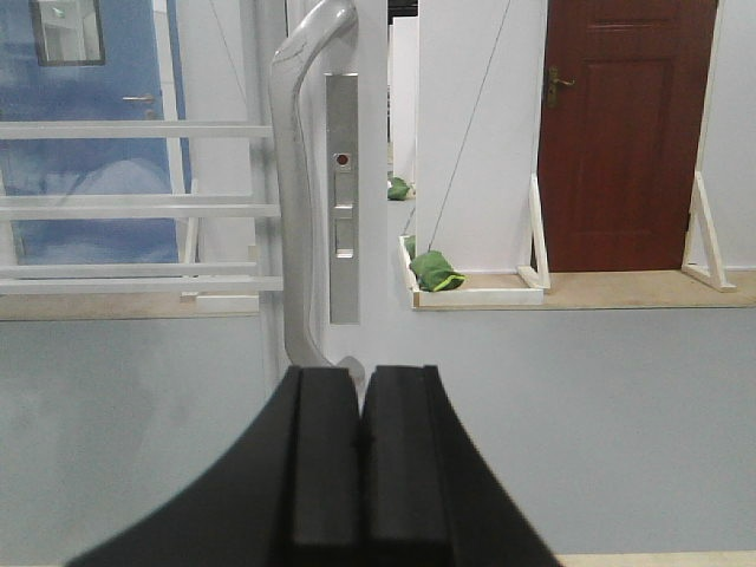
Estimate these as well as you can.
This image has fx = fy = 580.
How long is the silver lock plate at (343, 195) in reality? Give it in cm. Round it.
About 21 centimeters
Between the handle at (297, 178) and the brown door at (621, 129), which is further from where the shot was taken?
The brown door
Could a parallel gripper set to 3.8 centimeters close around the silver lock plate at (343, 195)? Return a boolean.
True
Tell me the distance from the viewpoint to the silver lock plate at (343, 195). Give it in cm. Round it.
About 48 centimeters
